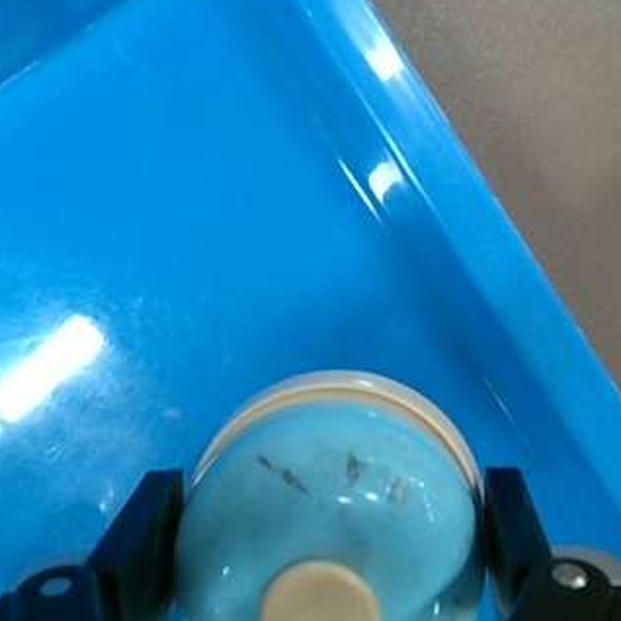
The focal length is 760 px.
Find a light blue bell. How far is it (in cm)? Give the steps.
Location: (331, 538)
Endpoints: (178, 531), (483, 531)
Size in the image = 483 - 178 = 305 px
Physical size ≈ 5.4 cm
Distance = focal length * physical size / size in the image = 760 * 5.4 / 305 = 13.5 cm
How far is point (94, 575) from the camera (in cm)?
11.5
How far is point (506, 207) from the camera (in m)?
0.200
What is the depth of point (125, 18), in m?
0.195
